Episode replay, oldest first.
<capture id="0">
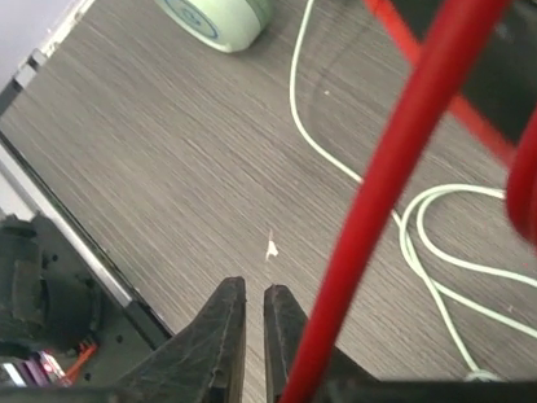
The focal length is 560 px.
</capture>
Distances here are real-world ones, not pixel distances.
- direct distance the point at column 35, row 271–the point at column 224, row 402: 312 mm
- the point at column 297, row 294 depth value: 401 mm
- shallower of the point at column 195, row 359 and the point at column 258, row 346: the point at column 195, row 359
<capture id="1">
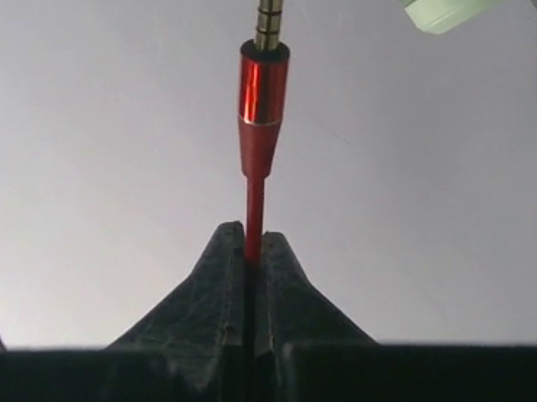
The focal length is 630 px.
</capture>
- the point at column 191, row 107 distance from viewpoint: 678 mm
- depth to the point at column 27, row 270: 764 mm
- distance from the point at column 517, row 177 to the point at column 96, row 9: 488 mm
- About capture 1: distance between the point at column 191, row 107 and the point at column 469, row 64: 298 mm
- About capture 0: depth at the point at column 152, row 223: 464 mm
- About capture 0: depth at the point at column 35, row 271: 362 mm
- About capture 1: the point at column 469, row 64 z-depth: 640 mm
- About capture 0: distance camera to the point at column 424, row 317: 364 mm
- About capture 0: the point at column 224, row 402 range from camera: 86 mm
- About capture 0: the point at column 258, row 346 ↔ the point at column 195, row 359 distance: 320 mm
